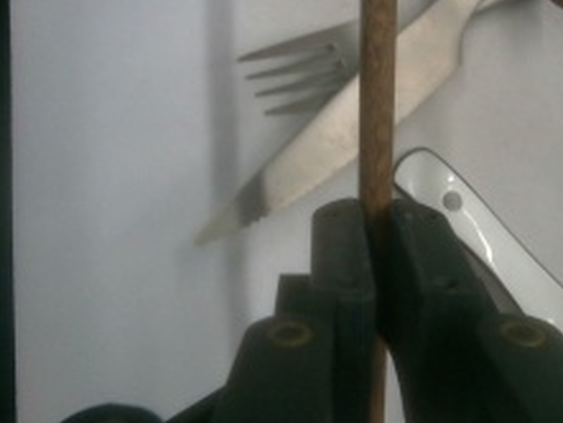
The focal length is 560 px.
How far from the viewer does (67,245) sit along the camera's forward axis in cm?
16.5

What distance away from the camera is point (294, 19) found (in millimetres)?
174

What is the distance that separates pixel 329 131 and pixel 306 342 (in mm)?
104

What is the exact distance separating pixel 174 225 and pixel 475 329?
4.61 inches

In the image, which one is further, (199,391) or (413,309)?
(199,391)

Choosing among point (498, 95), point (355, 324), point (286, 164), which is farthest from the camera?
point (498, 95)

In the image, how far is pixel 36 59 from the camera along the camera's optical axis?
16.5 centimetres

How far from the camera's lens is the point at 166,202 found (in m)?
0.169

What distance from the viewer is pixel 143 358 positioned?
168 mm

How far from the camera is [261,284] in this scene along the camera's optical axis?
0.564ft

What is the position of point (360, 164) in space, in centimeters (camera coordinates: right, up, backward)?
(1.3, 0.8, -9.1)

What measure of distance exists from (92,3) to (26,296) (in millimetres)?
87

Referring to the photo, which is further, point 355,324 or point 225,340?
point 225,340

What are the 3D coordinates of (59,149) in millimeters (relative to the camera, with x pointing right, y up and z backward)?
(-64, 18, -165)

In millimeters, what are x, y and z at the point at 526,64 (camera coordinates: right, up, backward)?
(85, 51, -184)

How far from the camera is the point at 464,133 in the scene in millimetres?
181

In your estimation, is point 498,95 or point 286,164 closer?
point 286,164

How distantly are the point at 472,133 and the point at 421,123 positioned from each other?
18mm

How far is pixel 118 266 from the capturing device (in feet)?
0.549

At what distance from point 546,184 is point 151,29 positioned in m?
0.139

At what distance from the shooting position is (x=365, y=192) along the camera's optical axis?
0.091m

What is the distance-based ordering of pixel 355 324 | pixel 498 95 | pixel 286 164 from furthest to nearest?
pixel 498 95
pixel 286 164
pixel 355 324

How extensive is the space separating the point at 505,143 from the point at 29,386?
0.166m
